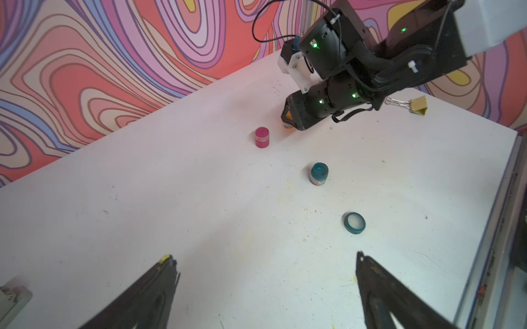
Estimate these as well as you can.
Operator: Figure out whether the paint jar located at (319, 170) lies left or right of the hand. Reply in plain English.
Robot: From the hand's current position, the paint jar located at (319, 170) is to the right.
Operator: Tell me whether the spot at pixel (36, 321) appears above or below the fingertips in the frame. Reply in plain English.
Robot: The spot at pixel (36, 321) appears below the fingertips in the frame.
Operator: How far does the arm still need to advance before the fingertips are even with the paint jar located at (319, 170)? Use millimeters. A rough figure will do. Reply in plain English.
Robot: Looking down the gripper's axis, the fingertips are behind the paint jar located at (319, 170) by 254 millimeters.
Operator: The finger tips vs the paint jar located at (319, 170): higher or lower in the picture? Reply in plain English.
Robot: In the picture, the finger tips appear lower than the paint jar located at (319, 170).
